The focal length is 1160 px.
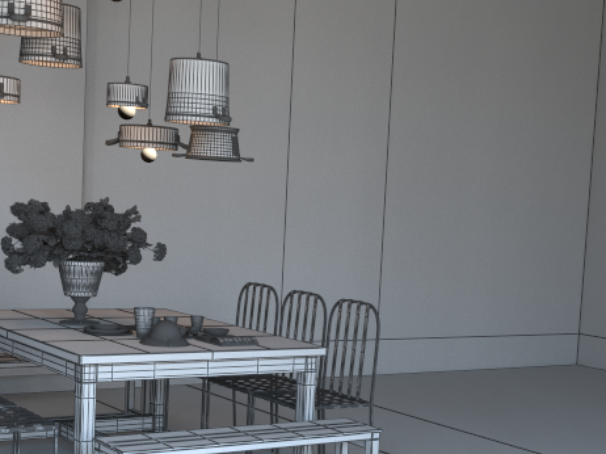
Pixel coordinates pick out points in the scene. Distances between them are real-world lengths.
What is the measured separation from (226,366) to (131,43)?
408cm

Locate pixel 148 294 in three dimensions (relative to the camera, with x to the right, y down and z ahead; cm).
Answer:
(-116, 52, 898)

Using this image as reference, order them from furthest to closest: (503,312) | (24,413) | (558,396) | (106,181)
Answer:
(503,312), (558,396), (106,181), (24,413)

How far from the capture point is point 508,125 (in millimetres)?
10839

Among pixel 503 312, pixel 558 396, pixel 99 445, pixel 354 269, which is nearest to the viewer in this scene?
pixel 99 445

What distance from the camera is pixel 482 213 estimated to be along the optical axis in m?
10.7

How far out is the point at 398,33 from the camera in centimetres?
1011

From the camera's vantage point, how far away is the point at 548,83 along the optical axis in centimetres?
1109

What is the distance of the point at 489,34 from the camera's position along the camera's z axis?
10663 millimetres

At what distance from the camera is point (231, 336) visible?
18.2 feet

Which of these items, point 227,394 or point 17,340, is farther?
point 227,394

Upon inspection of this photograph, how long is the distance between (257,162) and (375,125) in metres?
1.20

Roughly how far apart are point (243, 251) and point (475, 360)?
2704 millimetres

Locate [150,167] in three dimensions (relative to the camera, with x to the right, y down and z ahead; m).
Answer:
(-1.13, -0.44, 8.95)

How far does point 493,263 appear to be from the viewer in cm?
1083

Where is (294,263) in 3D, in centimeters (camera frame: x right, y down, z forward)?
(-7, 30, 966)

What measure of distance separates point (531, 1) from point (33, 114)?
16.2 feet

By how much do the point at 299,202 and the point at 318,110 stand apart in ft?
2.52

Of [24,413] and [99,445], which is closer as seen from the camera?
[99,445]

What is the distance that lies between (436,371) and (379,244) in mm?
1340

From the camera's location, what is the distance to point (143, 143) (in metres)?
6.56

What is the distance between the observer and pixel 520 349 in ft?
36.3

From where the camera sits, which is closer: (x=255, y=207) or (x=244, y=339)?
(x=244, y=339)
